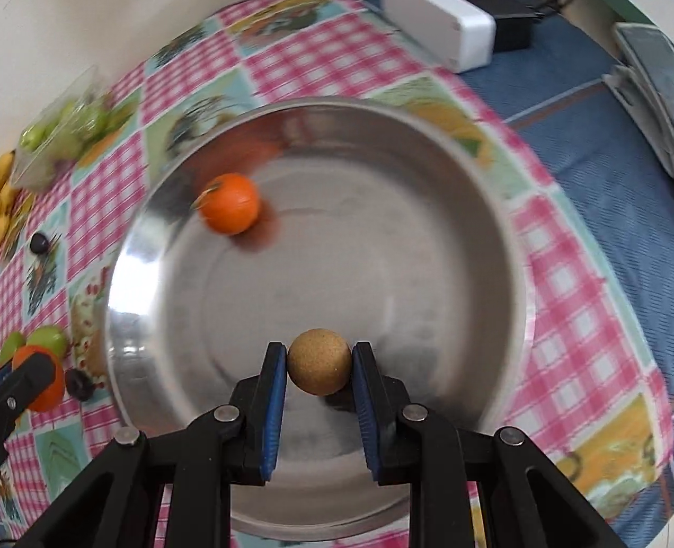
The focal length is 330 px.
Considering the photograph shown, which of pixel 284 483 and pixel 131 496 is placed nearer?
pixel 131 496

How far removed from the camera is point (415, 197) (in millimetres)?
171

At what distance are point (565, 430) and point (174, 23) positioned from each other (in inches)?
23.34

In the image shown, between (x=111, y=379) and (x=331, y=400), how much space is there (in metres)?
0.132

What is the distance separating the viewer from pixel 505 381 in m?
0.110

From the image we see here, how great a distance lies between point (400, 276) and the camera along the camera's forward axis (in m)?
0.166

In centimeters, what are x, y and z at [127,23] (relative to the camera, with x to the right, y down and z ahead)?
(-29.1, -35.9, 28.5)

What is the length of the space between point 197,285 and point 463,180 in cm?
16.7

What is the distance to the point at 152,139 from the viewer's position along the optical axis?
25.8cm

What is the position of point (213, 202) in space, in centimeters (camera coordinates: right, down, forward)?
(-6.9, -4.0, 17.1)

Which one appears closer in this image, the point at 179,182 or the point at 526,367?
the point at 526,367

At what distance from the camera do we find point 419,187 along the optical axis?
16.8cm

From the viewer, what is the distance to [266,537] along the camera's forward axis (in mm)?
109

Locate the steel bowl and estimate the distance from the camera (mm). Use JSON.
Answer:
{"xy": [317, 276], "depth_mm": 178}

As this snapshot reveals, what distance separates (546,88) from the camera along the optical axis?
17.9cm

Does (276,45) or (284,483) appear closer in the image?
(284,483)

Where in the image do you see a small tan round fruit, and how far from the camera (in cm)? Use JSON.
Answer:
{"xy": [320, 369], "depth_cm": 11.5}

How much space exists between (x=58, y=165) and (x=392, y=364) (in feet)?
1.475

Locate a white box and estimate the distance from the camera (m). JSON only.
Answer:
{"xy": [439, 21], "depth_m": 0.175}

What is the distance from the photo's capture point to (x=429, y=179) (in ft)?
0.529
